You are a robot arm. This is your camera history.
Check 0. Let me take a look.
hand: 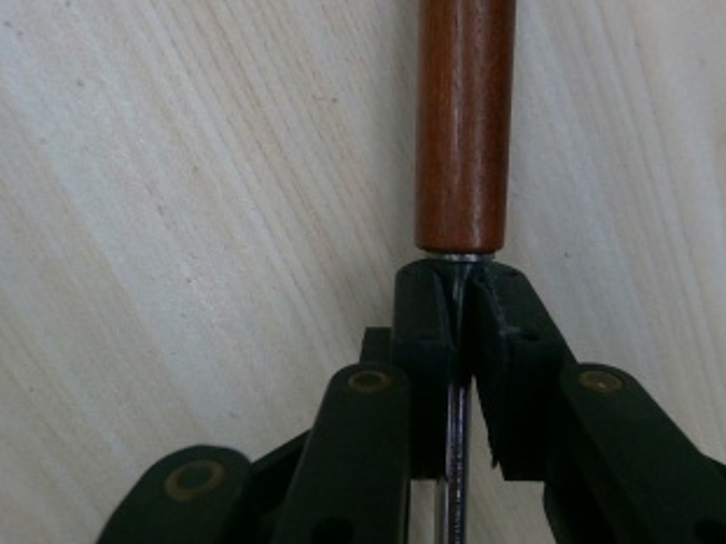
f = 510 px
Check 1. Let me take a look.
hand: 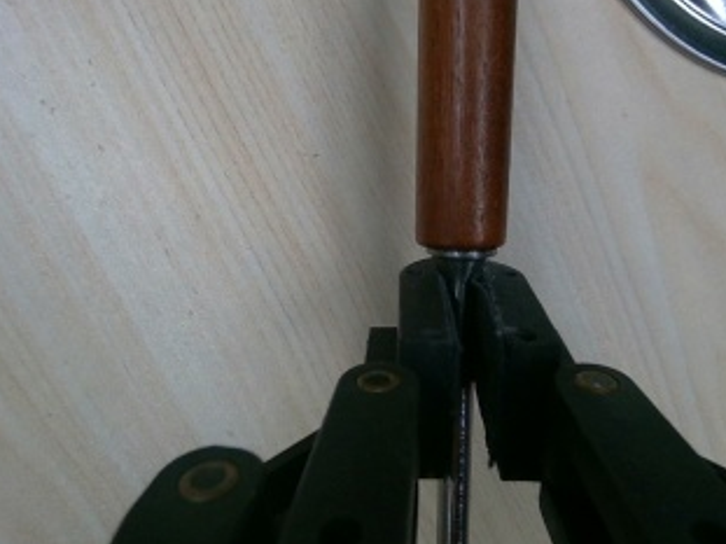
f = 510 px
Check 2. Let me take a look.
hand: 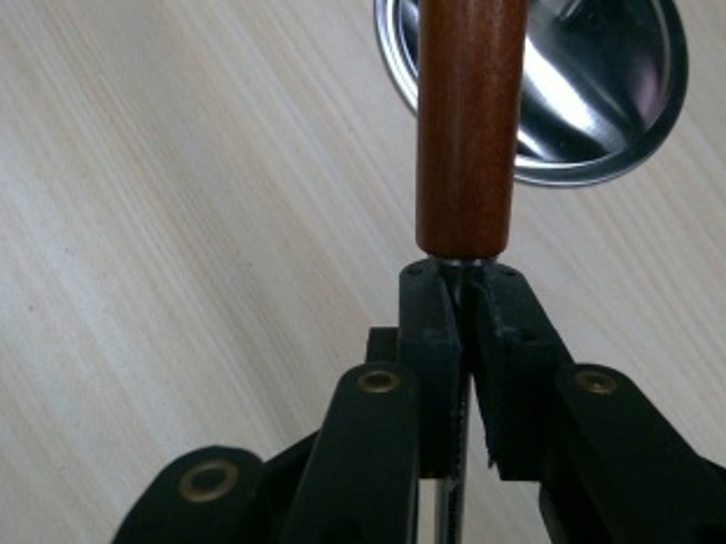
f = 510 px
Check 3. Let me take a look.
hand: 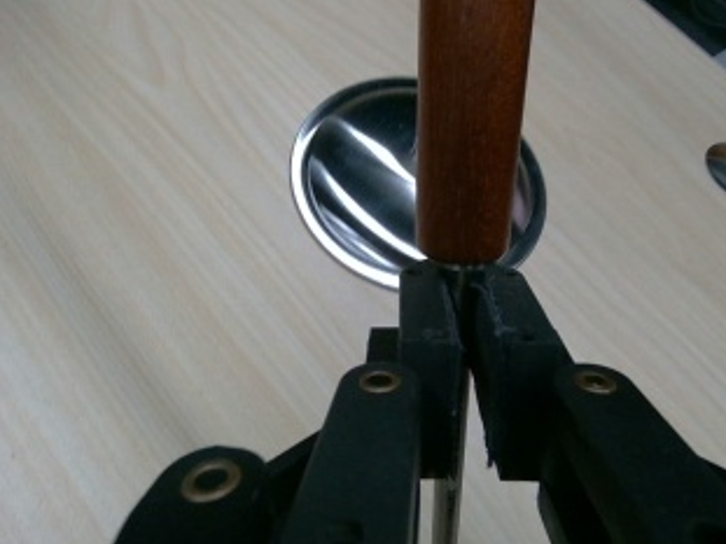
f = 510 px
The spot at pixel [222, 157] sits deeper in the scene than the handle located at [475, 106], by 201 millimetres.
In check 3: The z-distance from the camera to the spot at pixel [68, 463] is 210 millimetres.
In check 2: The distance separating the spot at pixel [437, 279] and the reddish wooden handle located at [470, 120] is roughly 28 millimetres.
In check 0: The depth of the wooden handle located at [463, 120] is 79 millimetres.
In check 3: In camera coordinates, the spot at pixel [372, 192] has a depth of 282 millimetres.
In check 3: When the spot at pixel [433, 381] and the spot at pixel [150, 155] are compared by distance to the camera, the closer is the spot at pixel [433, 381].
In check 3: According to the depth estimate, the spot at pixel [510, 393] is 73 millimetres from the camera.
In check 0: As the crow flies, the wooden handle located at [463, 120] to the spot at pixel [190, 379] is 78 millimetres.
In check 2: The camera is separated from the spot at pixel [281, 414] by 177 millimetres.
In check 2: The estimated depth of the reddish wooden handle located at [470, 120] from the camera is 82 millimetres.
